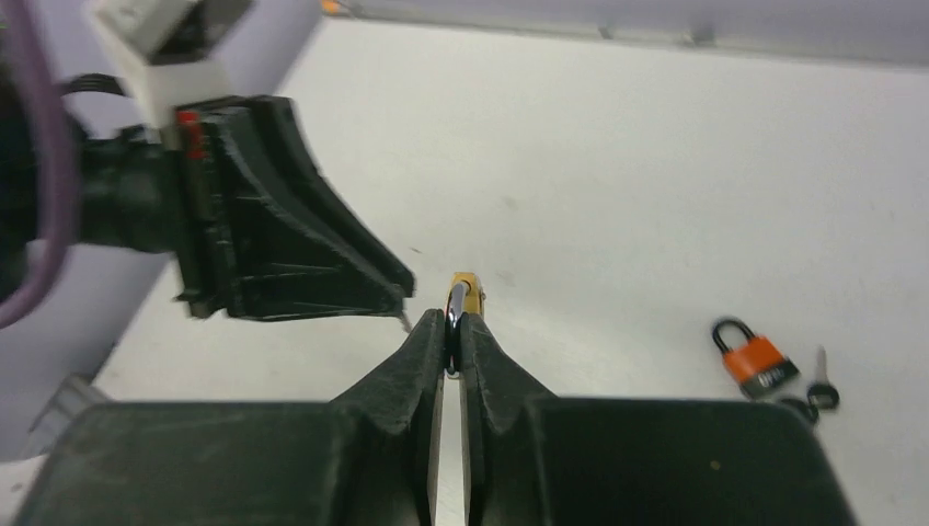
Can you estimate how wide the orange padlock actually is, in millimeters? Number only.
44
Camera-to-orange padlock range, in millimeters? Number only.
401
